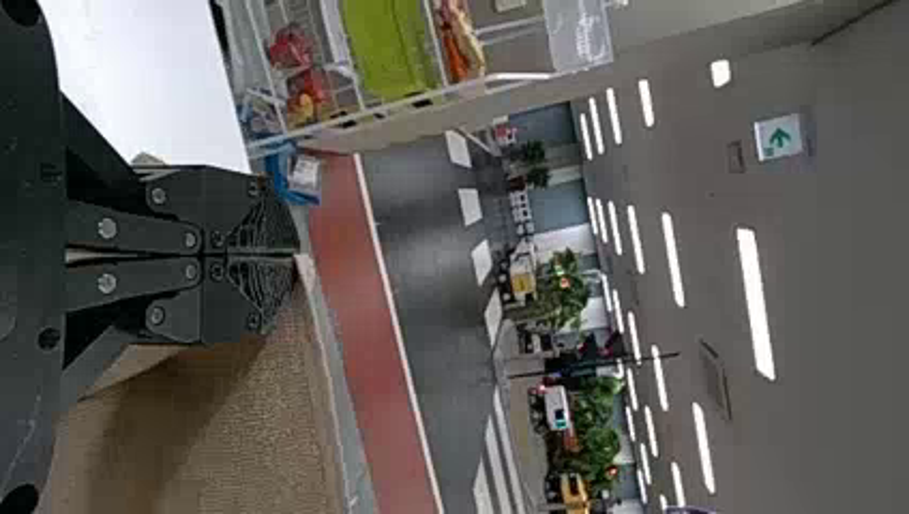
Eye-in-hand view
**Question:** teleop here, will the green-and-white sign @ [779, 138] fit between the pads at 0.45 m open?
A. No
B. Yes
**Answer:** B.

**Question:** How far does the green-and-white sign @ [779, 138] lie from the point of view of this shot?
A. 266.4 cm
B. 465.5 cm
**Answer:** A.

